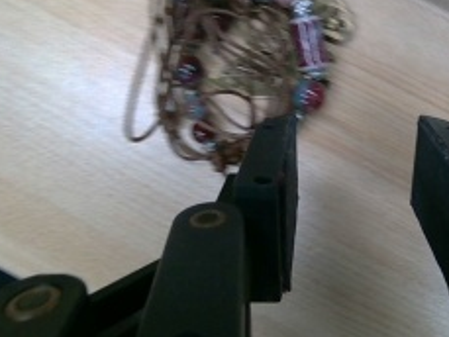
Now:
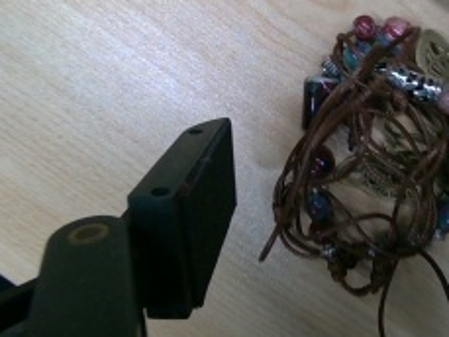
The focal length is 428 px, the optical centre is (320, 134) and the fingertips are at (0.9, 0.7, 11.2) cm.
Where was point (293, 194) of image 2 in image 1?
[172, 104]
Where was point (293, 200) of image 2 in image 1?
[174, 110]
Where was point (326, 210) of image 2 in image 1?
[203, 112]
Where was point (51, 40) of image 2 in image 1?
out of view
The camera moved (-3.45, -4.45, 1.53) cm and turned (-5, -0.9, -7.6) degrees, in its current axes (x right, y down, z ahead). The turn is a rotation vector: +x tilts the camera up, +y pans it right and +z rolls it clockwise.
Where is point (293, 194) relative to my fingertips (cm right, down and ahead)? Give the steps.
In image 1: (172, 104)
Lens distortion: small
Corrected for the turn = (172, 104) rotated by (5, 0.9, 7.6) degrees = (186, 47)
Parallax in y = 47 - 194 = -147 px
Pixels from centre = 47 - 134 = -87 px
Depth = (focal length * move down - pixels from centre * move ahead) / parallax = (428 * (-4.45) - (-87) * 1.53) / (-147) = (-1904.6 - (-133.11)) / (-147) = -1771.49 / (-147) = 12.1 cm
Right of the camera = (x - centre x) * depth / focal length = (293 - 320) * 12.1 / 428 = -0.8 cm
Down from the camera = (y - centre y) * depth / focal length = (194 - 134) * 12.1 / 428 = 1.7 cm
Offset = (right, down, depth) - fingertips = (-0.8, 1.7, 12.1) - (0.9, 0.7, 11.2) = (-1.7, 1.0, 0.9) cm
Between the fingers? maybe
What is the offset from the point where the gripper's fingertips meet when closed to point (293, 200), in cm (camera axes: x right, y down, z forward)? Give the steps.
In image 1: (174, 110)
Lens distortion: small
Corrected for the turn = (174, 110) rotated by (5, 0.9, 7.6) degrees = (187, 54)
Parallax in y = 54 - 200 = -146 px
Pixels from centre = 54 - 134 = -80 px
Depth = (focal length * move down - pixels from centre * move ahead) / parallax = (428 * (-4.45) - (-80) * 1.53) / (-146) = (-1904.6 - (-122.4)) / (-146) = -1782.2 / (-146) = 12.2 cm
Right of the camera = (x - centre x) * depth / focal length = (293 - 320) * 12.2 / 428 = -0.8 cm
Down from the camera = (y - centre y) * depth / focal length = (200 - 134) * 12.2 / 428 = 1.9 cm
Offset = (right, down, depth) - fingertips = (-0.8, 1.9, 12.2) - (0.9, 0.7, 11.2) = (-1.7, 1.2, 1.0) cm
Between the fingers? maybe
